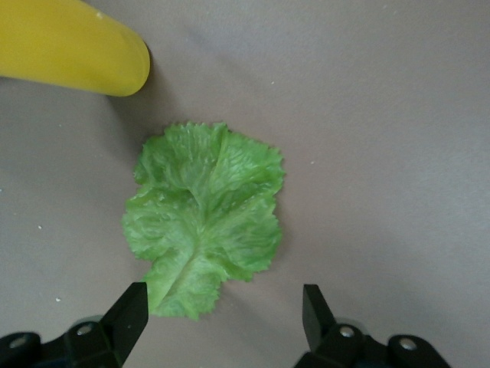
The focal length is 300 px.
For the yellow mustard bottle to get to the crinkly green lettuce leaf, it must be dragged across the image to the right.
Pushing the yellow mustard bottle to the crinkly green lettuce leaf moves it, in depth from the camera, farther
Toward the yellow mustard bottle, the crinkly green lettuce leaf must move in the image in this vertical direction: up.
